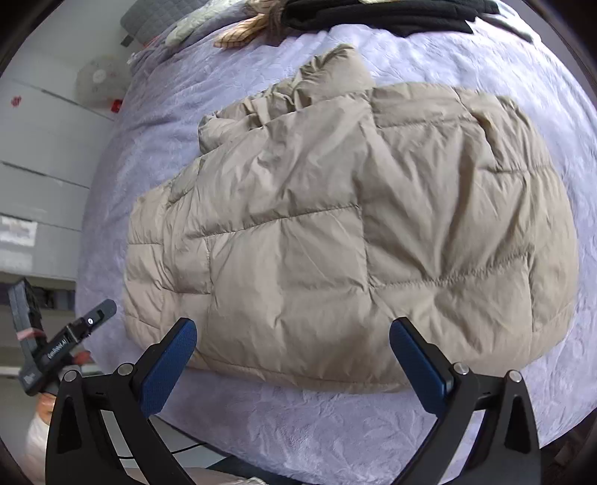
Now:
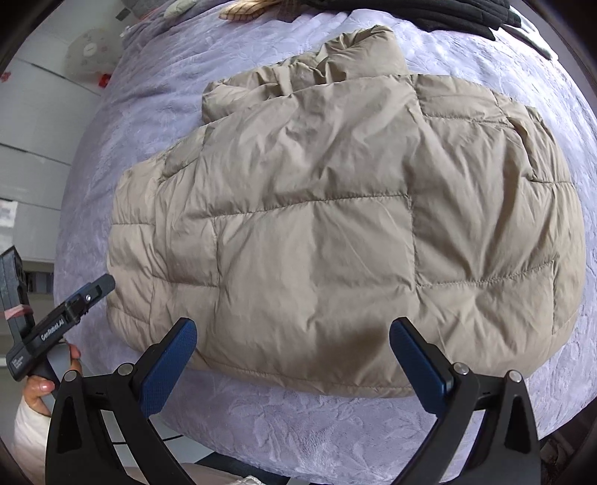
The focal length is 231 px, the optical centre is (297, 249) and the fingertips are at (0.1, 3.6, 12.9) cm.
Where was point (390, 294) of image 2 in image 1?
[343, 295]
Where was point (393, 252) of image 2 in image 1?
[344, 258]
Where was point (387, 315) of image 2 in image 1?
[339, 313]
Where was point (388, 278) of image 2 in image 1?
[341, 281]
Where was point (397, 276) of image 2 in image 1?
[349, 279]
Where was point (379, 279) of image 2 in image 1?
[333, 283]
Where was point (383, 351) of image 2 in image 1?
[339, 347]
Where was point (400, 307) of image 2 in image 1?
[351, 306]
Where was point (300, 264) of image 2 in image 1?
[268, 272]
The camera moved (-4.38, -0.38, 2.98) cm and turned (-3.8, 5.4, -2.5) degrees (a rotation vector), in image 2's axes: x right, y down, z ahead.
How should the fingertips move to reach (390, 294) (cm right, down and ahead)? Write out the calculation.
In image 1: (343, 295)
Lens distortion: too large to triangulate
Depth by eye ≈ 12.1 cm
Right of the camera ≈ 5.3 cm
Down from the camera ≈ 2.5 cm
From the fingertips = (right, down, depth) - fingertips = (5.3, 2.5, 12.1) - (0.1, 3.6, 12.9) = (5.2, -1.1, -0.8) cm
Would the fingertips close on that exact spot? no
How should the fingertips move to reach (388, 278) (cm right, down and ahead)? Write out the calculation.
In image 1: (341, 281)
Lens distortion: too large to triangulate
Depth by eye ≈ 12.3 cm
Right of the camera ≈ 5.2 cm
Down from the camera ≈ 1.7 cm
From the fingertips = (right, down, depth) - fingertips = (5.2, 1.7, 12.3) - (0.1, 3.6, 12.9) = (5.1, -1.9, -0.6) cm
Would the fingertips close on that exact spot? no
